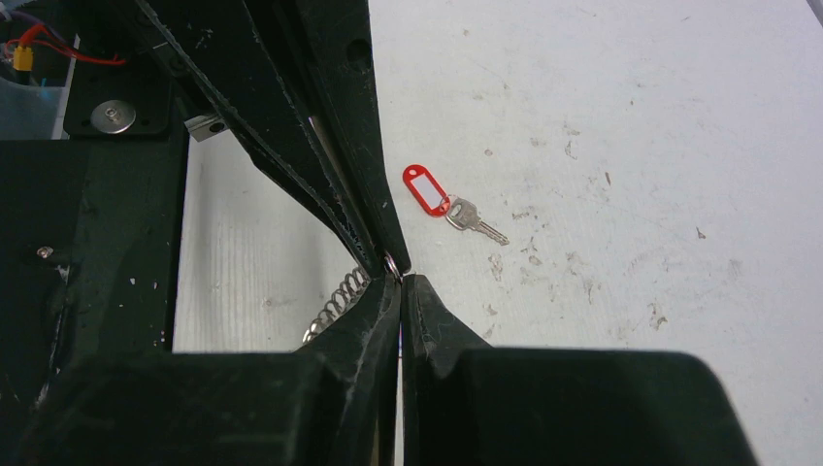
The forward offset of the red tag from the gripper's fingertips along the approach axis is 6 inches.
